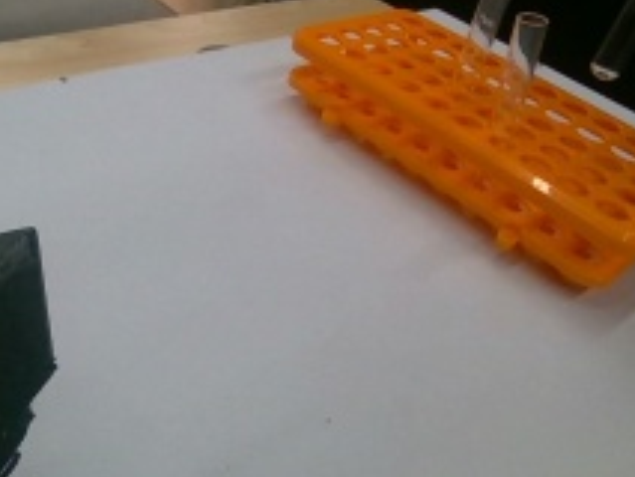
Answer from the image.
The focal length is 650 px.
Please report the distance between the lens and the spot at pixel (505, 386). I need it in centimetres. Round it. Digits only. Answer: 29
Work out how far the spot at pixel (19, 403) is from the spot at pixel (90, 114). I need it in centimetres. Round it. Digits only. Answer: 33
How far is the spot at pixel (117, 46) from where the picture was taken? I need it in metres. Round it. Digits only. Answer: 0.51
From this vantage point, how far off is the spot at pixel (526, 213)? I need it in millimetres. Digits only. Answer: 356
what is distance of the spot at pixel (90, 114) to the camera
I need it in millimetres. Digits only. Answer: 384
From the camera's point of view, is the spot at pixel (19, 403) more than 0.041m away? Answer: yes
